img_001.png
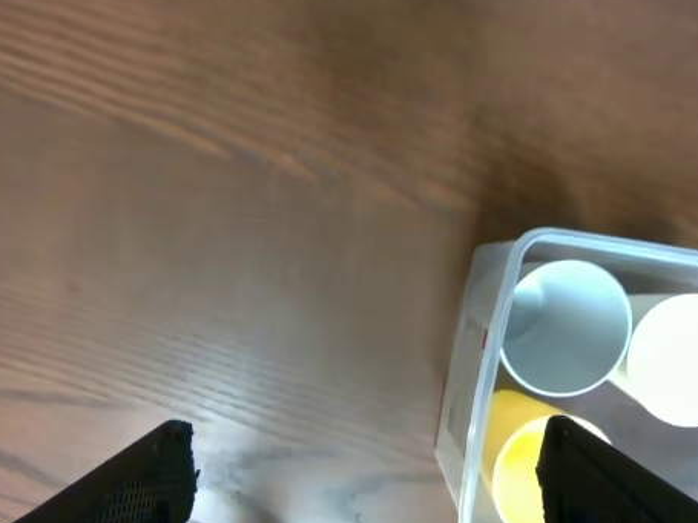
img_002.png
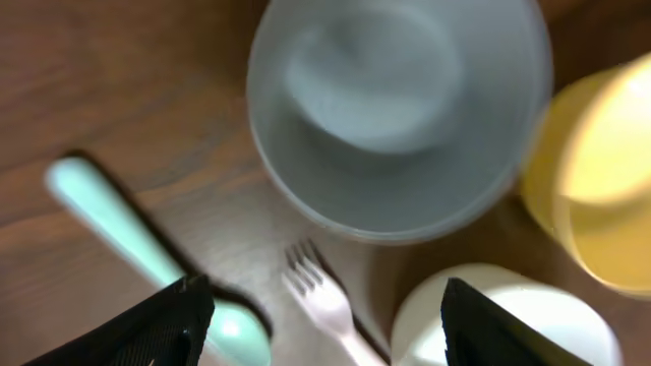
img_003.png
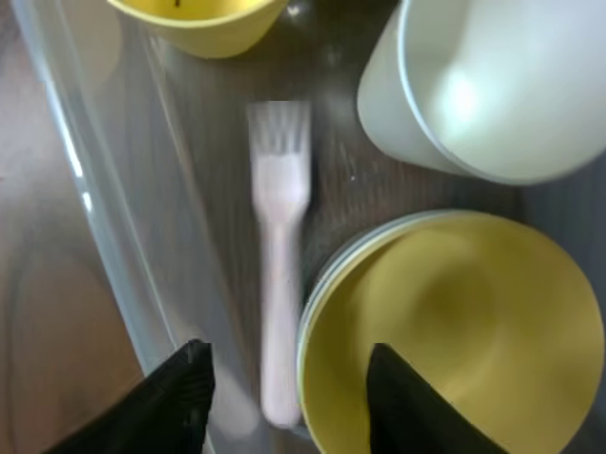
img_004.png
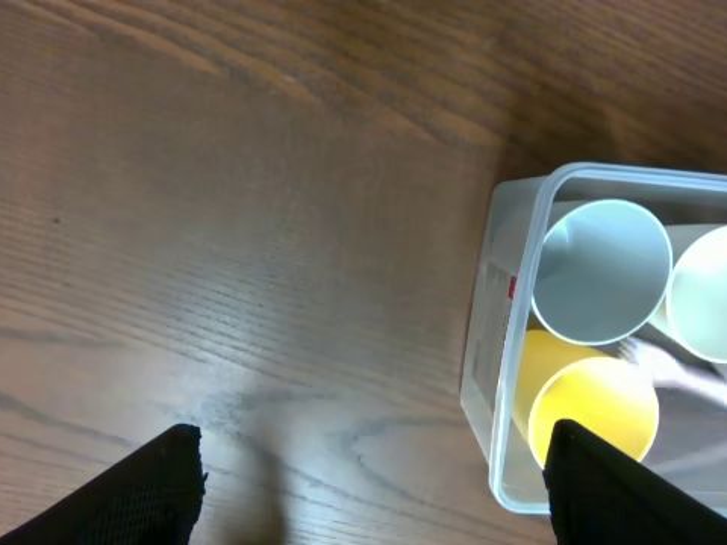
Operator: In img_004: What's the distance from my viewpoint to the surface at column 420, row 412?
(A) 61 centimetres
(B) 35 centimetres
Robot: B
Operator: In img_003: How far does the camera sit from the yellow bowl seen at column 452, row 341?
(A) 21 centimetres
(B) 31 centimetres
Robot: A
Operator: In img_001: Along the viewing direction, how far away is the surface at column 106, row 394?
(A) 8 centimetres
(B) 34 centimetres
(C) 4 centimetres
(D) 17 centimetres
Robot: B
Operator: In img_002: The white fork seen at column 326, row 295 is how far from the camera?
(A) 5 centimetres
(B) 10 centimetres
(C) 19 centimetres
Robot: C
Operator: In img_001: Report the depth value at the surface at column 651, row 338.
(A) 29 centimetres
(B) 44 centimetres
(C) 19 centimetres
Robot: A
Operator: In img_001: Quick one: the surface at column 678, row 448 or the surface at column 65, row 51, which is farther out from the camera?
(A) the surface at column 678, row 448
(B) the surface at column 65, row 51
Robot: A
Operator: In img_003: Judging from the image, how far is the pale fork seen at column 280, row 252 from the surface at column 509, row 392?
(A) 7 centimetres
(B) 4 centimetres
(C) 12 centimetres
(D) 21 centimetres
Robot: C
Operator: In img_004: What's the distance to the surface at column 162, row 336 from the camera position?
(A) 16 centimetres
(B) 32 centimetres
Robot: B
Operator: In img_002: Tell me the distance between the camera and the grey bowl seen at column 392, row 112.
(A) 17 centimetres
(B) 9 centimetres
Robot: A
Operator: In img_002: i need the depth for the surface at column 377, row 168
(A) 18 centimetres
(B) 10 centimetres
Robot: A
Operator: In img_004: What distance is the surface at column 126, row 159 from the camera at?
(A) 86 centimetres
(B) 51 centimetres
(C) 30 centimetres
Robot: C
